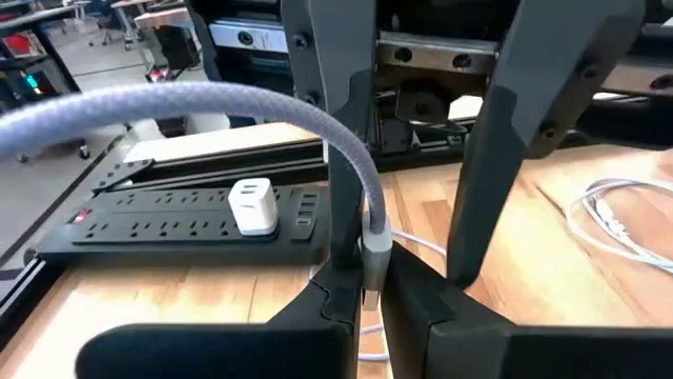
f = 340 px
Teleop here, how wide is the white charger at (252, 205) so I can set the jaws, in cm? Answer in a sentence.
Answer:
For the white charger at (252, 205), the width is 3.8 cm.
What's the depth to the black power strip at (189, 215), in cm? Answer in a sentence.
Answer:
From where the picture was taken, the black power strip at (189, 215) is about 33.6 cm away.
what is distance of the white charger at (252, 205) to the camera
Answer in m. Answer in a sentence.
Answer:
From the viewpoint of this photo, the white charger at (252, 205) is 0.289 m away.
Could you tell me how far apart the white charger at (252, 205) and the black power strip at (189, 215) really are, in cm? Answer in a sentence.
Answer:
The distance separating the white charger at (252, 205) and the black power strip at (189, 215) is roughly 8.9 cm.
